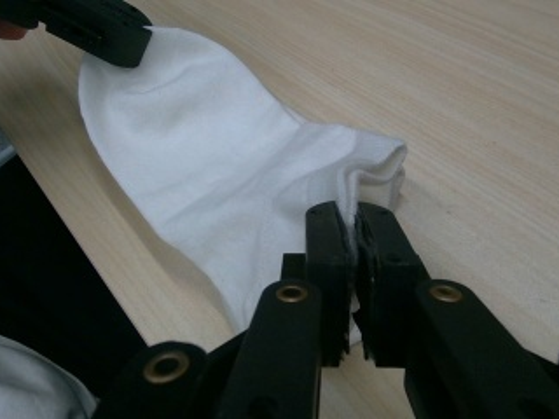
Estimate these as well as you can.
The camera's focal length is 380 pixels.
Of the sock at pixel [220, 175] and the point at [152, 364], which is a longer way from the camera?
sock at pixel [220, 175]

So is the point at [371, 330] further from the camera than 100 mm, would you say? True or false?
false

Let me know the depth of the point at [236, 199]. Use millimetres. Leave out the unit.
163

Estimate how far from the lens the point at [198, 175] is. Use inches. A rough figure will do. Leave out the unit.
7

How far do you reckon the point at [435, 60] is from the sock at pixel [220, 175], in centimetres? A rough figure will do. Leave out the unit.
12

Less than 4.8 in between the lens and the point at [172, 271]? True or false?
false

